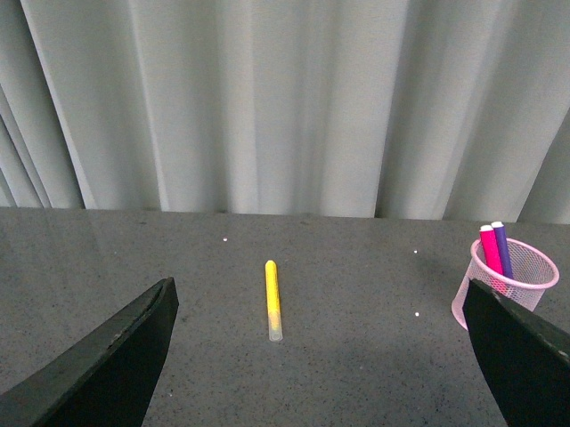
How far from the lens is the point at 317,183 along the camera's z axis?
0.648 m

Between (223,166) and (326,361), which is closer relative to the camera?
(326,361)

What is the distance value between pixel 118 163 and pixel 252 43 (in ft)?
1.032

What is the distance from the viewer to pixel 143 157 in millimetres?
624

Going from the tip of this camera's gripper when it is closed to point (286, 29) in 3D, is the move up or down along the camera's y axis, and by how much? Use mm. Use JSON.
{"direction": "up", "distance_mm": 283}

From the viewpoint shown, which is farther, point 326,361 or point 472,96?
point 472,96

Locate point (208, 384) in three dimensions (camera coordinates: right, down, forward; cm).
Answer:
(-7.7, 16.9, 36.0)

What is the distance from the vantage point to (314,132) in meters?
0.596

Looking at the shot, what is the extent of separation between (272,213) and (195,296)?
0.786 ft

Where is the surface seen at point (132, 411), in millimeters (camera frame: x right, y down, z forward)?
(-34, 43, 79)

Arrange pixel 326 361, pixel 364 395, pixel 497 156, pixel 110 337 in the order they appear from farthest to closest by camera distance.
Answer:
pixel 497 156
pixel 326 361
pixel 364 395
pixel 110 337

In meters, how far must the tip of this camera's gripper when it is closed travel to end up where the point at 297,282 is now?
0.401

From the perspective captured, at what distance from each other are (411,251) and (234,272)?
28.3 cm

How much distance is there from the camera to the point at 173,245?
0.561 metres

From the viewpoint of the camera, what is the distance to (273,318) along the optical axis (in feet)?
1.413

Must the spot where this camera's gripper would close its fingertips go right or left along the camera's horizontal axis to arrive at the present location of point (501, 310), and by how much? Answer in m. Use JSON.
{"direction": "right", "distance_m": 0.043}

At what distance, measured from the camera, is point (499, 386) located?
3.38 inches

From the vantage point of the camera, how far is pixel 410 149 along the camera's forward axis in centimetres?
61.2

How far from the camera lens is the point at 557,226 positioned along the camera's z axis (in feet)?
2.138

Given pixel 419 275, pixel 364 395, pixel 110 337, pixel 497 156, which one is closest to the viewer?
pixel 110 337

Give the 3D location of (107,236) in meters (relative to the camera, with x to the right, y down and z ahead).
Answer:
(-0.290, 0.028, 0.579)

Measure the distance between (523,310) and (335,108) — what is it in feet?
1.669

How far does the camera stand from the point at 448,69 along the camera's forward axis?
1.697ft

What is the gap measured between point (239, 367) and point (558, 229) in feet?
2.051

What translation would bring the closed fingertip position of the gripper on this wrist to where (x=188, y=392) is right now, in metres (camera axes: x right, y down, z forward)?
(-0.105, 0.152, 0.250)

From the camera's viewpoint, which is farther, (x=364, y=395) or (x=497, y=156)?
(x=497, y=156)

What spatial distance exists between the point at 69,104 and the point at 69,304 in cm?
29.7
